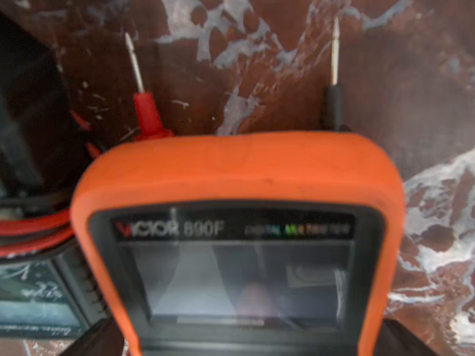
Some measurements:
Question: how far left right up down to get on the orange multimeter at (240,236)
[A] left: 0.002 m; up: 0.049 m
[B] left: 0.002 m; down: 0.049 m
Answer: A

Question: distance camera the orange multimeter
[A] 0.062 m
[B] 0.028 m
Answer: A

